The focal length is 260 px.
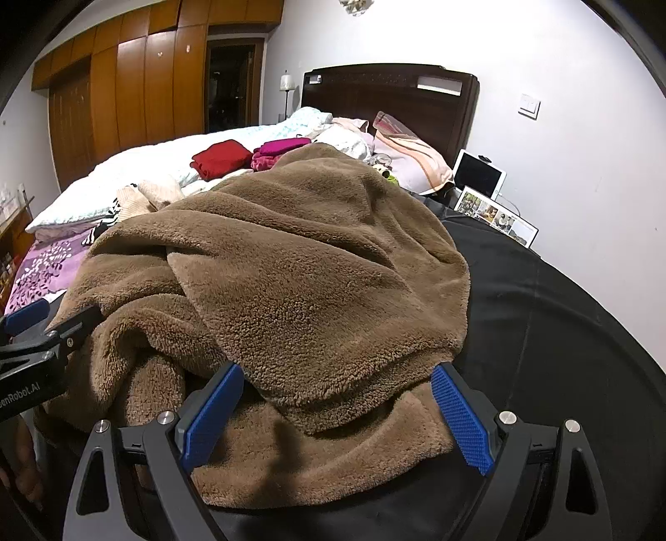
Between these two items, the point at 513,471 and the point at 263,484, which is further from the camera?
the point at 263,484

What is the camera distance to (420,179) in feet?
2.81

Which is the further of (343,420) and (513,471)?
(343,420)

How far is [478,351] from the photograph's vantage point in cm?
19.0

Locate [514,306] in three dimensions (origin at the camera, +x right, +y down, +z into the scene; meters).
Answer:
(0.197, 0.009, 0.236)

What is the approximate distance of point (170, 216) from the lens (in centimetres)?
14.3

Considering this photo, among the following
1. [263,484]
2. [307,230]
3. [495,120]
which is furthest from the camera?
[495,120]

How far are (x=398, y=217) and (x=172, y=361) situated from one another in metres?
0.26

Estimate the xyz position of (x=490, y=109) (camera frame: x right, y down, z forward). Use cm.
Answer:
(64.1, -77.9, 70.4)

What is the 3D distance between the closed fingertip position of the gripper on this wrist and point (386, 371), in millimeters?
27

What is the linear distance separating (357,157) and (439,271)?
3.507ft

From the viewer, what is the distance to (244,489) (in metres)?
0.09

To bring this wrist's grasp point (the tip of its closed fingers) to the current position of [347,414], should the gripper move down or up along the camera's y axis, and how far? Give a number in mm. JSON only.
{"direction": "down", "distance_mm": 23}

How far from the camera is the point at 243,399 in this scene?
5.23 inches

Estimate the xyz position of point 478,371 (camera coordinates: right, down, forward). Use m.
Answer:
(0.113, 0.058, 0.176)

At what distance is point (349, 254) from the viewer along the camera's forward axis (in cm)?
16.9

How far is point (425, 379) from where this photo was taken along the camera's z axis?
5.66 inches

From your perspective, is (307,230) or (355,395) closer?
(355,395)

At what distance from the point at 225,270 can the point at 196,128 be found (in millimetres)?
3168

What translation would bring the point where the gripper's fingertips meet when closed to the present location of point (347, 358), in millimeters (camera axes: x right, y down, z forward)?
(5, -7, -2)

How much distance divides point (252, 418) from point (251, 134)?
1578mm

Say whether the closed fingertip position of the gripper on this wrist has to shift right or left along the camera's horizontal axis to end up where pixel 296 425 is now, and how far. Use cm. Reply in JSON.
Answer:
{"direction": "left", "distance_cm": 2.2}

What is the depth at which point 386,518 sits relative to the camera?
10.2 cm

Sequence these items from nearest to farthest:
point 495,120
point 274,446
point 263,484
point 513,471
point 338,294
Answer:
1. point 513,471
2. point 263,484
3. point 274,446
4. point 338,294
5. point 495,120

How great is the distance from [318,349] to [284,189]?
147mm

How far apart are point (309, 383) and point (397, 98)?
1465 mm

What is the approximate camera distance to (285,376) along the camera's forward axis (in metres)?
0.12
